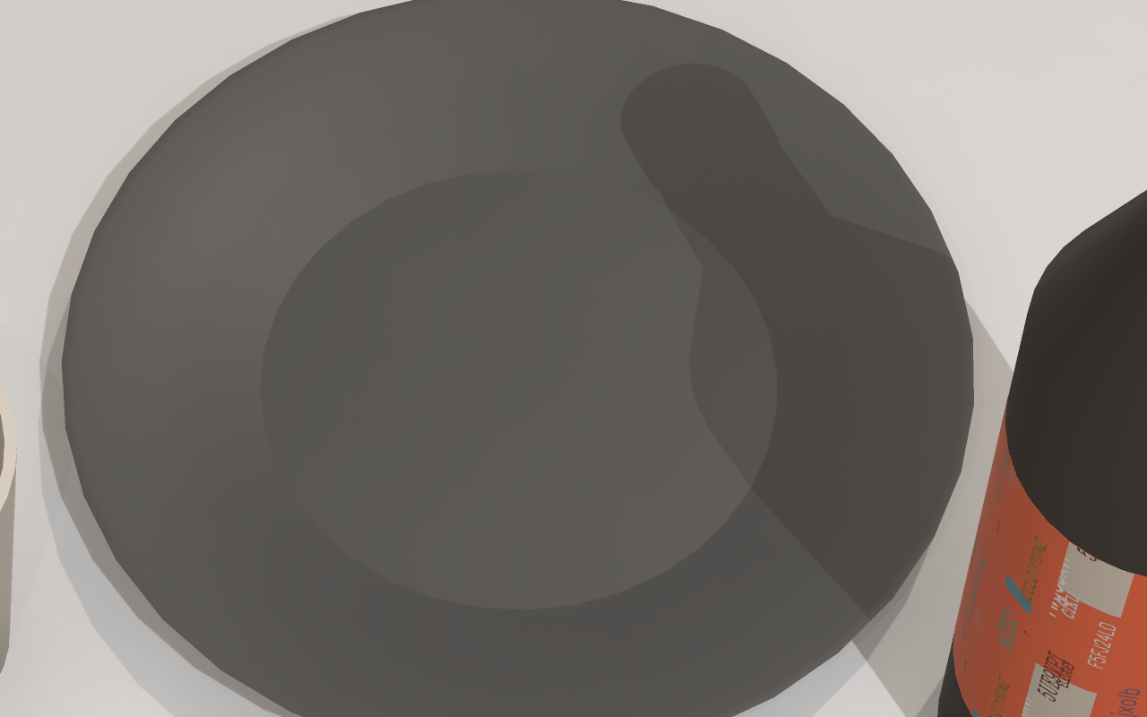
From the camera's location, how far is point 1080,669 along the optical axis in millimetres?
810

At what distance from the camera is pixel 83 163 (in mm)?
1004

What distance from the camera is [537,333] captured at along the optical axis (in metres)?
0.971

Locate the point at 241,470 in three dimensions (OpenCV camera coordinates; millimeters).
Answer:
(-89, 30, 943)

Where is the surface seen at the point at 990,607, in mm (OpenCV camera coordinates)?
(98, 59, 828)

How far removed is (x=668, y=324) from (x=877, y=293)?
0.192 ft

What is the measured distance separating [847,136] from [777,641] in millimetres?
161

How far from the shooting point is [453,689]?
902mm

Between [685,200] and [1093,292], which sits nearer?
[1093,292]

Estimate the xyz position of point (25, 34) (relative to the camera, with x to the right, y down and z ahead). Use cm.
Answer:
(-16.1, -9.5, 102.9)

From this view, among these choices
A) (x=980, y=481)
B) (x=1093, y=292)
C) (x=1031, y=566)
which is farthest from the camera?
(x=980, y=481)

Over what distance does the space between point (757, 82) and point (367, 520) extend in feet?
0.571

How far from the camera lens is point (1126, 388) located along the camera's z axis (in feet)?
2.391

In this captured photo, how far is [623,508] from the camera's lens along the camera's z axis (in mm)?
942

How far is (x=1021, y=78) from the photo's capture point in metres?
1.025

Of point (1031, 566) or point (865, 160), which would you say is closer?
point (1031, 566)

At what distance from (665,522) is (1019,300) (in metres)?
0.125

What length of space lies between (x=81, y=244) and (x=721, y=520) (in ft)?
0.657

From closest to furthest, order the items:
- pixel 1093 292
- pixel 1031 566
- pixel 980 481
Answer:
pixel 1093 292 → pixel 1031 566 → pixel 980 481

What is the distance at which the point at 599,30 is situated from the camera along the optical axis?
39.77 inches

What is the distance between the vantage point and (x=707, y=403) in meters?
0.960

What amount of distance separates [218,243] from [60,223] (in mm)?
50

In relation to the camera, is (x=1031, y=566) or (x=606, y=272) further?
(x=606, y=272)
